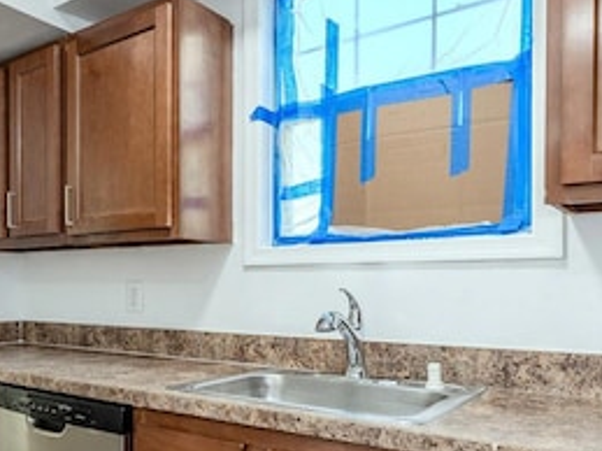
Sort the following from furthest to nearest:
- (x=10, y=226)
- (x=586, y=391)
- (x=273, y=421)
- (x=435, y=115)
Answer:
(x=10, y=226) > (x=435, y=115) > (x=586, y=391) > (x=273, y=421)

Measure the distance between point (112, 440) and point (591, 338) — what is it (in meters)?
1.26

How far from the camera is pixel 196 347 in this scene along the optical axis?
2.24 metres

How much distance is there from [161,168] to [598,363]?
133 cm

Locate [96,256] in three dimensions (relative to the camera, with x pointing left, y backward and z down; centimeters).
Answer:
(92, -257, 14)

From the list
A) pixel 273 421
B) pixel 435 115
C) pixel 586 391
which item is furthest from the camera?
pixel 435 115

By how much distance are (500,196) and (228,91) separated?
98 cm

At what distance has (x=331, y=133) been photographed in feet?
7.05

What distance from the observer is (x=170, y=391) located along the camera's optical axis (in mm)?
1506

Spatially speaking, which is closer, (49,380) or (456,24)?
(49,380)

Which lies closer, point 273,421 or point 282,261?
point 273,421

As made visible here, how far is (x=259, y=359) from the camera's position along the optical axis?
2.10 m

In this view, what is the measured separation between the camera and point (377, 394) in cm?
180

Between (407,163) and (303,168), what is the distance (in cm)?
36

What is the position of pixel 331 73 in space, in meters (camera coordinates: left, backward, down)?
(-0.07, -2.18, -0.50)

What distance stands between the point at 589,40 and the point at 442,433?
86cm

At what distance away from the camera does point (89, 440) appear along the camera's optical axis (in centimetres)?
160

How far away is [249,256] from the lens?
218cm

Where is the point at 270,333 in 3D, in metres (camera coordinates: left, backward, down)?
(0.12, -2.11, 0.38)

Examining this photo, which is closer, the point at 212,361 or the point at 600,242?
the point at 600,242

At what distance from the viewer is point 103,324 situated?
2.51 m

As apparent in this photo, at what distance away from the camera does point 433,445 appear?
1.20 metres

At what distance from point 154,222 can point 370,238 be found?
70 centimetres
